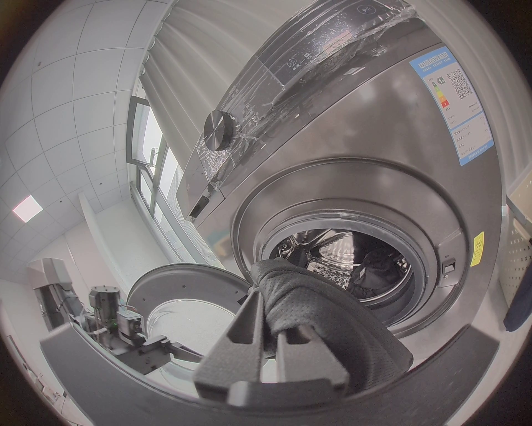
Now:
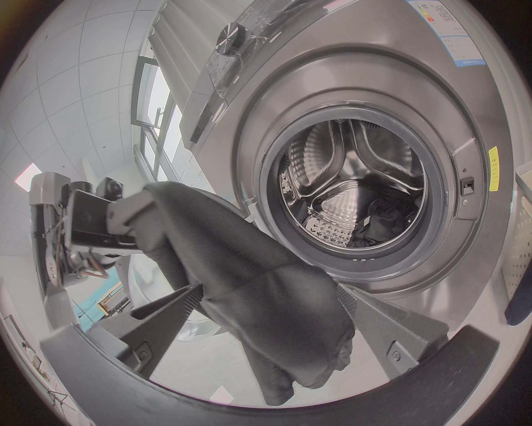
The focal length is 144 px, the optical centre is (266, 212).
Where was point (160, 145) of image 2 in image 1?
[155, 183]
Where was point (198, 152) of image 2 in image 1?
[198, 226]
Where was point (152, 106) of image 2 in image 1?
[146, 145]
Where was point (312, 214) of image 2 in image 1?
[312, 260]
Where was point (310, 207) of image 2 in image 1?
[309, 254]
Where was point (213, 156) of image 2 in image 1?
[214, 233]
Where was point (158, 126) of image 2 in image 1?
[153, 165]
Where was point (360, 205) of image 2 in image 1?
[355, 250]
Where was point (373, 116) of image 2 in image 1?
[363, 228]
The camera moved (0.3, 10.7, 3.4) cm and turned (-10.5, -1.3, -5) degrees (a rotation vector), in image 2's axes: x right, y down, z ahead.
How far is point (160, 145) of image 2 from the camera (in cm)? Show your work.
Match in image 1: (155, 183)
Lens distortion: too large to triangulate
Estimated depth ~ 213.0 cm
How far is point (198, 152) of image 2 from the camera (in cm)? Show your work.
Match in image 1: (198, 226)
Lens distortion: too large to triangulate
Estimated depth ~ 33.5 cm
